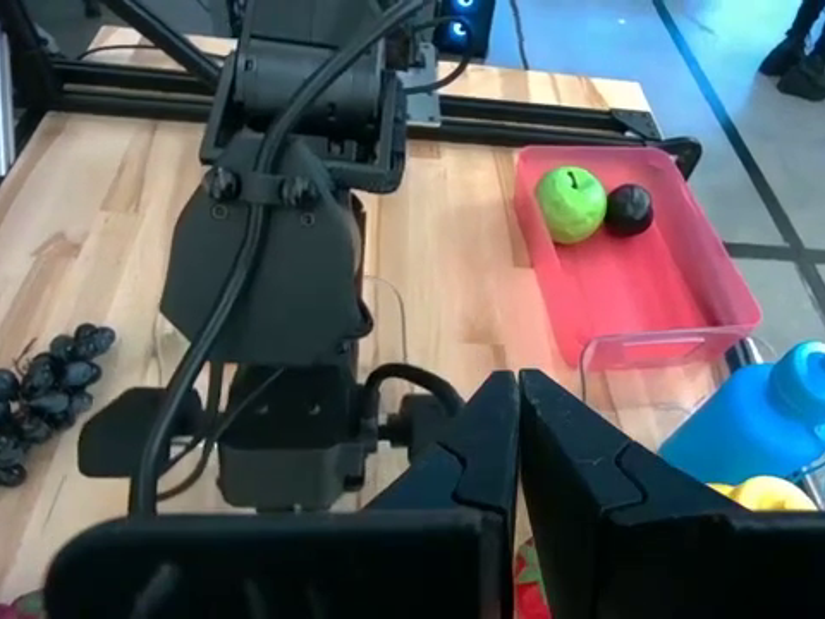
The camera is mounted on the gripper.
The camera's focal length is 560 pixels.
Operator: Does the green apple have a width larger than 10 cm?
Robot: no
Operator: Toward the blue bottle at (762, 430): must the green apple shift left or right in the frame?
Robot: right
Operator: Is the blue bottle at (762, 430) at a smaller or larger distance from the camera than the green apple? Say closer or farther.
Robot: closer
Operator: Measured from the camera, is the yellow bottle at (765, 492) closer or farther than the green apple?
Robot: closer
Operator: To reach the yellow bottle at (765, 492), which way would the green apple need to slide across the image, right or left?
Robot: right
